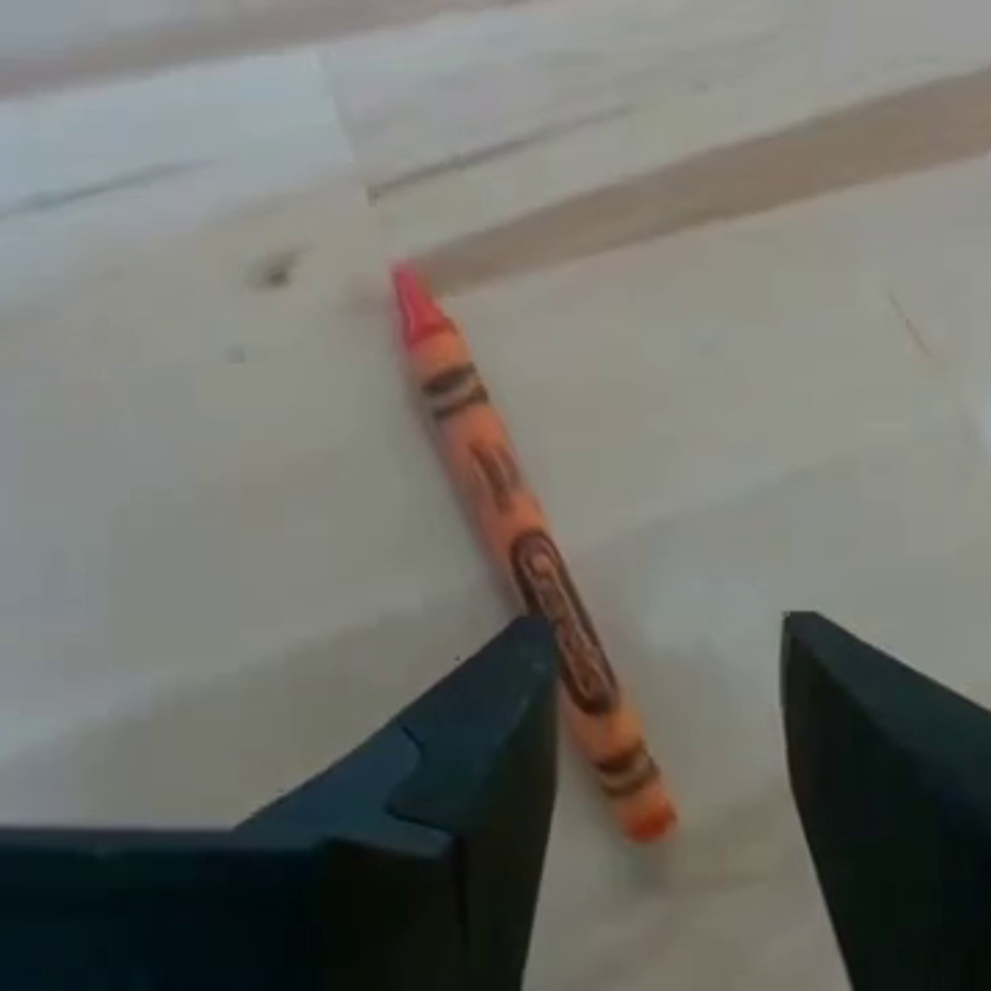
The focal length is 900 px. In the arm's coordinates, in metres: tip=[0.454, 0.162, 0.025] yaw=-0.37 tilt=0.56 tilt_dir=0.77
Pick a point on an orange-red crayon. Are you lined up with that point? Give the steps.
Orange-red crayon: pixel (502, 507)
Where the gripper would land: (617, 655)
Error right in the picture ~ -0.018 m
Error up in the picture ~ 0.022 m
Picture right, in the arm's axes = (cos(yaw), sin(yaw)) = (cos(-0.37), sin(-0.37)) = (0.932, -0.362)
Picture up, in the arm's axes = (-sin(yaw), cos(yaw)) = (0.362, 0.932)
Move = error right * picture right + error up * picture up = -0.018 * (0.932, -0.362) + 0.022 * (0.362, 0.932) = (-0.009, 0.027) m
New position = tip + move = (0.454, 0.162) + (-0.009, 0.027) = (0.445, 0.189) m
Distance to move = sqrt((-0.009)**2 + 0.027**2) = 0.028 m
Lined up (within 0.02 m)? 0.028 >= 0.02, so no
